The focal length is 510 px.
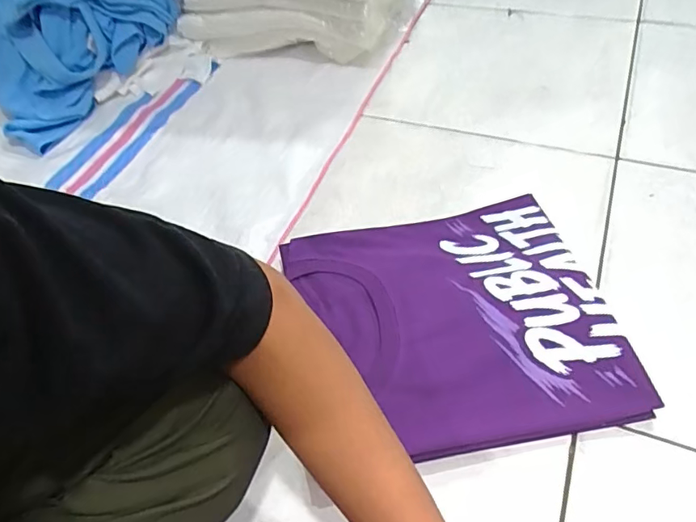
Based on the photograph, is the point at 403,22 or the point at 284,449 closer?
the point at 284,449

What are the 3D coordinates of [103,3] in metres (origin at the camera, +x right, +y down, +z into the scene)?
(-0.450, -0.473, 0.935)

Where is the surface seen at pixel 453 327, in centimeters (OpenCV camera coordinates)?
(11.1, 7.0, 54.0)

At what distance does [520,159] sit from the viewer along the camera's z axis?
74.5 cm

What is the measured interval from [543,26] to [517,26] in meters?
0.05

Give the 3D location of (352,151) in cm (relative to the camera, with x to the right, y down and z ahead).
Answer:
(0.7, -17.0, 79.3)

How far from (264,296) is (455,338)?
0.27 meters

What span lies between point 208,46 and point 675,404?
1007 millimetres

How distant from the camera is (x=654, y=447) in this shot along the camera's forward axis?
1.575ft

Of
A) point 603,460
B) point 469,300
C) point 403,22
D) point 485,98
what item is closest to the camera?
point 603,460

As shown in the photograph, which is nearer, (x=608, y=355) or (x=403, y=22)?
(x=608, y=355)

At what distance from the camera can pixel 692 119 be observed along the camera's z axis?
79.2 cm

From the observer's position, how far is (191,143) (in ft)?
2.80

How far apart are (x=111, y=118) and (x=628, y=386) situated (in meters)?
0.99

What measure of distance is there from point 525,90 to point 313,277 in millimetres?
564

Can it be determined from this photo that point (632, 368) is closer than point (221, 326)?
No

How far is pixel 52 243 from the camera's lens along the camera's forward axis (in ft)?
0.77

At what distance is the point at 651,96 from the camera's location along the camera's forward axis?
2.734ft

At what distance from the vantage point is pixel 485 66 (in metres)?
0.94

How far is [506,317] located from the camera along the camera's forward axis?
53.5 centimetres

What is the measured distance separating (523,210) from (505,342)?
7.90 inches

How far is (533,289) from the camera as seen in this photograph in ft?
1.79

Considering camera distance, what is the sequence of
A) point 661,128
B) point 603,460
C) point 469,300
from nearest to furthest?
point 603,460, point 469,300, point 661,128
